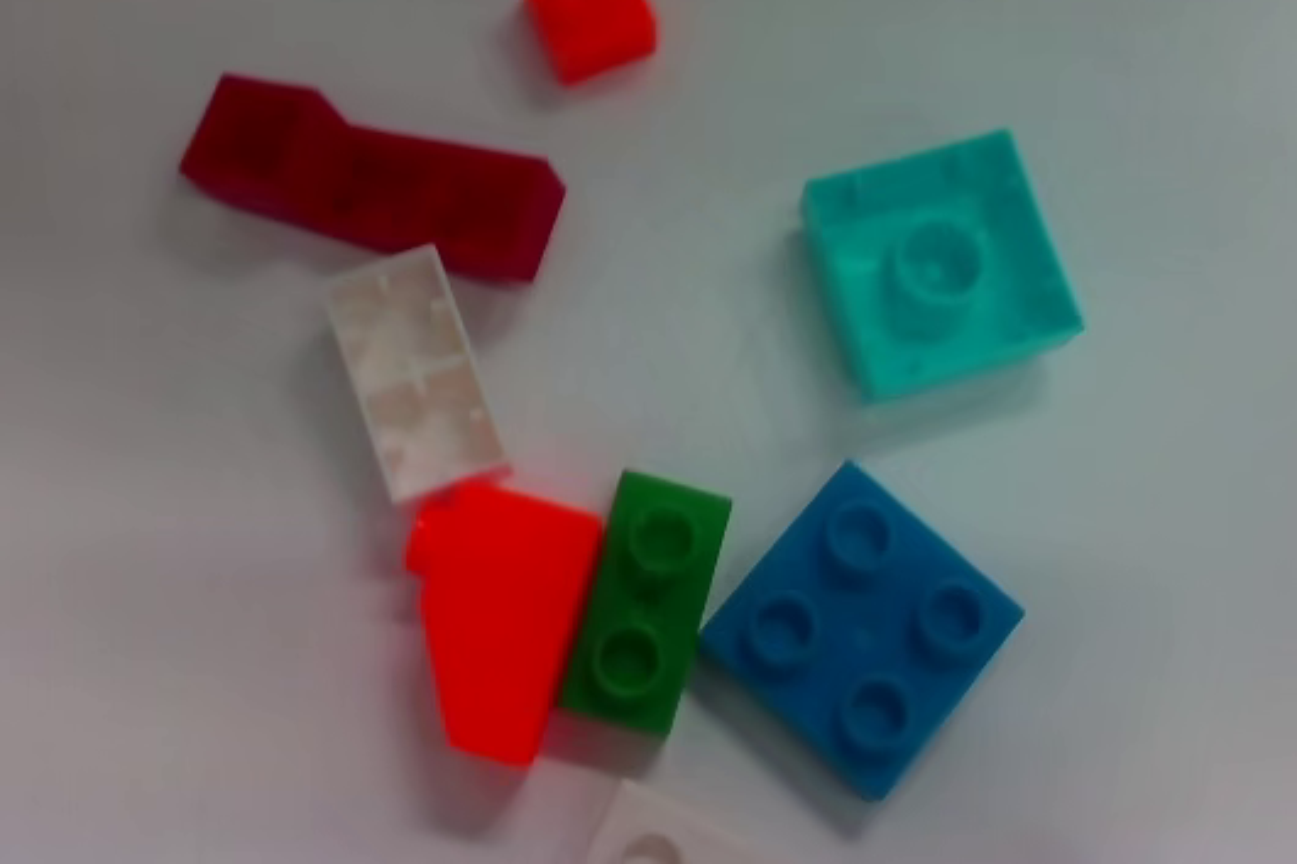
Operator: To slide the teal square block seen at 943,265 toward the centre of the photo, which side of it should I push, left or right?
Robot: Right.
Operator: After a quarter turn counterclockwise, is the teal square block seen at 943,265 below or above the green two-stud block seen at 642,603?
Robot: Above.
Operator: If you stood facing the lens, would the small red cube seen at 590,11 be on your right compared to the dark red long block seen at 370,179?
Robot: No.
Operator: Reading the photo left to right like a line of English text, do you come to the dark red long block seen at 370,179 after or before the photo's centre?
Robot: Before.
Operator: To swap the white block seen at 419,373 and the green two-stud block seen at 642,603, which way should someone at the camera slide the white block seen at 419,373, left or right?
Robot: Right.
Operator: Suppose someone pokes the blue four-stud block seen at 862,625 so it slides right in the picture; does it go away from the centre or toward the centre of the frame?
Robot: Away from the centre.
